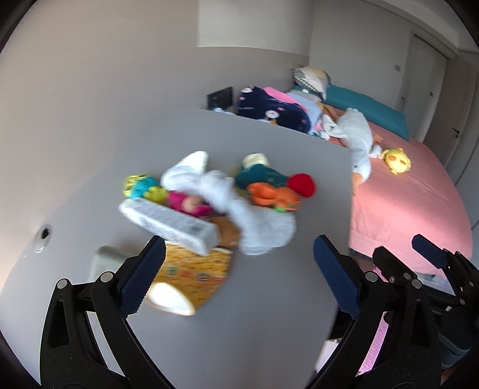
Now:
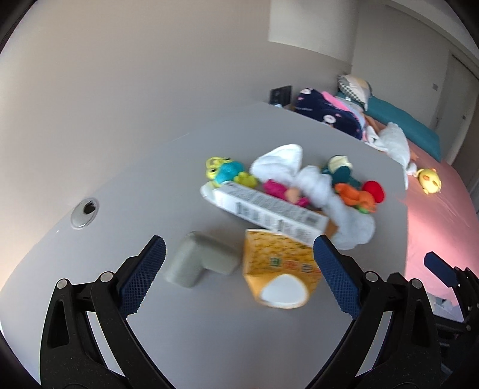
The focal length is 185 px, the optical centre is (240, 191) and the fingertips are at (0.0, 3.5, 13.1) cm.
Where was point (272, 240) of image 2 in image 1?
[170, 249]
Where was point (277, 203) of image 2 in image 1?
[170, 215]
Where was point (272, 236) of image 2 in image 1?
[170, 246]
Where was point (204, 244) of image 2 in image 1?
[106, 256]
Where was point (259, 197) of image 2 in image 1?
[156, 210]
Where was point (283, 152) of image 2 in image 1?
[191, 160]
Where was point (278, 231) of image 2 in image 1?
[175, 241]
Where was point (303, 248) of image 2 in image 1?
[198, 256]
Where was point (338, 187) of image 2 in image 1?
[252, 187]
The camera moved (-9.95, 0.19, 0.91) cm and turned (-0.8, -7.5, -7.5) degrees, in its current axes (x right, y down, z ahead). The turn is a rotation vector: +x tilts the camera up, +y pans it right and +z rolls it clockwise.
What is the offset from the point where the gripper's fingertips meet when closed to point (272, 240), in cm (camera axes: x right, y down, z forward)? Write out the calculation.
Same point in image 1: (170, 249)
Lens distortion: too large to triangulate
Depth ≈ 20.0 cm
Right of the camera ≈ 3.6 cm
Down from the camera ≈ 5.5 cm
From the fingertips = (right, down, depth) − fingertips = (3.6, 5.5, 20.0) − (0.0, 3.5, 13.1) = (3.6, 2.0, 6.9) cm
Would closing now pinch that exact spot? no
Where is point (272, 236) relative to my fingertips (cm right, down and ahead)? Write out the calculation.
Same point in image 1: (170, 246)
Lens distortion: too large to triangulate
Depth ≈ 20.3 cm
Right of the camera ≈ 3.6 cm
Down from the camera ≈ 5.1 cm
From the fingertips = (right, down, depth) − fingertips = (3.6, 5.1, 20.3) − (0.0, 3.5, 13.1) = (3.6, 1.6, 7.2) cm
Would closing now pinch that exact spot? no
